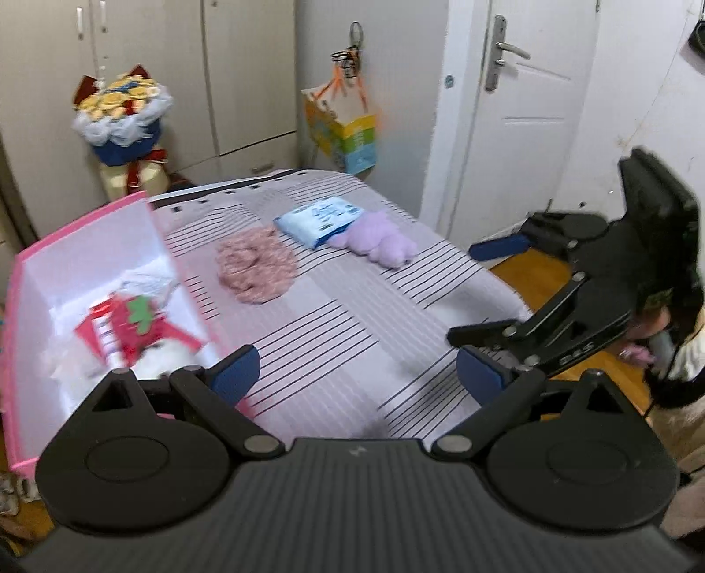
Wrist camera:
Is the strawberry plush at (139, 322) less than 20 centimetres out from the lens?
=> nope
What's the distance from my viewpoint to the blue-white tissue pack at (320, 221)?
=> 46.8 centimetres
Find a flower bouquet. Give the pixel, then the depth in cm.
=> (121, 119), 54.2 centimetres
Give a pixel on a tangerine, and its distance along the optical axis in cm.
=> can't see any tangerine
